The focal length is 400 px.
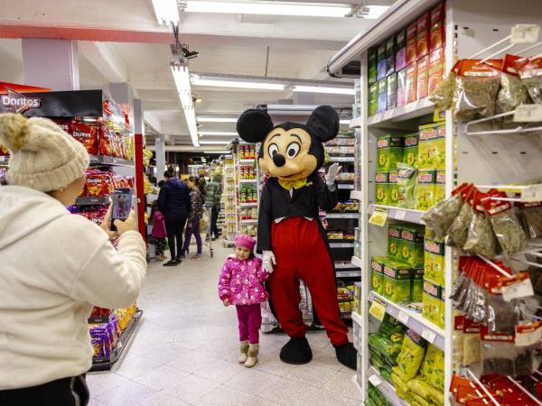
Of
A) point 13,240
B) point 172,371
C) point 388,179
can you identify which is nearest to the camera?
point 13,240

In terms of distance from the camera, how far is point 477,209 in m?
1.38

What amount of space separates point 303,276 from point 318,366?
2.52ft

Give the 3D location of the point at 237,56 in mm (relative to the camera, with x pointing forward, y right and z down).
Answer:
(7465, -634, -2748)

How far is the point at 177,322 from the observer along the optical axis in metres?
4.50

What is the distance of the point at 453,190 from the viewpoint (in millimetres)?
1481

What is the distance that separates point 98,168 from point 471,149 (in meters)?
3.16

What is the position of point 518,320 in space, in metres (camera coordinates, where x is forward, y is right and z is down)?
(1.31, 0.81, 0.39)

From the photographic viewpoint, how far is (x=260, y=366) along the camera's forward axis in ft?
11.1

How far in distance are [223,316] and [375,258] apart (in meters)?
2.70

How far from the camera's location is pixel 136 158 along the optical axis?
22.0 feet

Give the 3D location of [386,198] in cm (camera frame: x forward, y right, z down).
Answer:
(238, 69, -3)

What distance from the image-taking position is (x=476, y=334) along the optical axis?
5.27 feet

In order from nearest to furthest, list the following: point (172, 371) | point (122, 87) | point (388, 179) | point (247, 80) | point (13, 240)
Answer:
point (13, 240), point (388, 179), point (172, 371), point (247, 80), point (122, 87)

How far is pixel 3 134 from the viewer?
4.21 ft

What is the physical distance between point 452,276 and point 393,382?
985 millimetres

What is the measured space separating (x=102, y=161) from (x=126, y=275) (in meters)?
2.24

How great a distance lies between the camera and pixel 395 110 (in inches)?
82.3

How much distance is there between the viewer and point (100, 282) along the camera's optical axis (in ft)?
4.24

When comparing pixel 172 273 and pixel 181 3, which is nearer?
pixel 181 3

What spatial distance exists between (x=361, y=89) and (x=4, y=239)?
6.77 ft

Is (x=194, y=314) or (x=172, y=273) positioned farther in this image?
(x=172, y=273)
